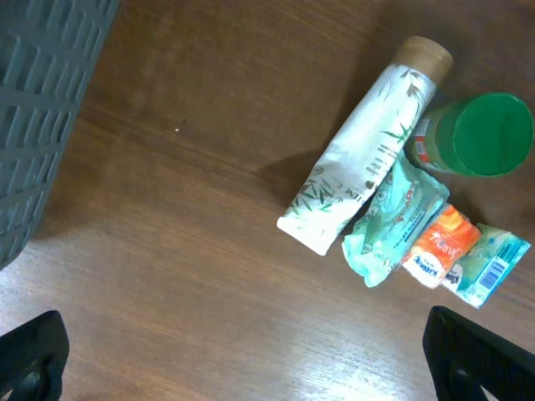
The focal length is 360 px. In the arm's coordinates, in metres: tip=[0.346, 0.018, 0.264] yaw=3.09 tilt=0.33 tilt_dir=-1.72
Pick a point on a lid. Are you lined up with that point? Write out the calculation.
Lid: pixel (494, 129)
Where the gripper would land: (237, 201)
Offset right in the image ~ 0.199 m
Offset up in the image ~ 0.068 m
Image right, in the arm's axes = (cos(yaw), sin(yaw)) = (cos(3.09), sin(3.09)) = (-0.999, 0.052)
Image up, in the arm's axes = (-sin(yaw), cos(yaw)) = (-0.052, -0.999)
Move = offset right * image right + offset up * image up = 0.199 * (-0.999, 0.052) + 0.068 * (-0.052, -0.999) = (-0.202, -0.058) m
New position = tip + move = (0.346, 0.018) + (-0.202, -0.058) = (0.144, -0.040) m
Distance to move = sqrt((-0.202)**2 + (-0.058)**2) = 0.210 m
Lined up (within 0.02 m)? 0.210 >= 0.02, so no
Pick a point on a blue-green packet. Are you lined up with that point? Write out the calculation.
Blue-green packet: pixel (411, 195)
Where the gripper would land: (237, 201)
Offset right in the image ~ 0.160 m
Offset up in the image ~ 0.011 m
Image right, in the arm's axes = (cos(yaw), sin(yaw)) = (cos(3.09), sin(3.09)) = (-0.999, 0.052)
Image up, in the arm's axes = (-sin(yaw), cos(yaw)) = (-0.052, -0.999)
Move = offset right * image right + offset up * image up = 0.160 * (-0.999, 0.052) + 0.011 * (-0.052, -0.999) = (-0.160, -0.003) m
New position = tip + move = (0.346, 0.018) + (-0.160, -0.003) = (0.186, 0.015) m
Distance to move = sqrt((-0.160)**2 + (-0.003)**2) = 0.160 m
Lined up (within 0.02 m)? 0.160 >= 0.02, so no
